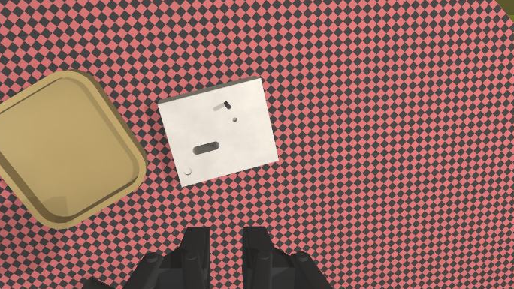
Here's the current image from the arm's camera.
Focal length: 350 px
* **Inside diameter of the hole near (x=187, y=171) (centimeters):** 1
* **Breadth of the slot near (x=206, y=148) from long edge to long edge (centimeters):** 1
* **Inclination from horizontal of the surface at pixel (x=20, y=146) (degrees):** 0
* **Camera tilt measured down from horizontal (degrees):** 70
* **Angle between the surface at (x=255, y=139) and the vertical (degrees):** 90
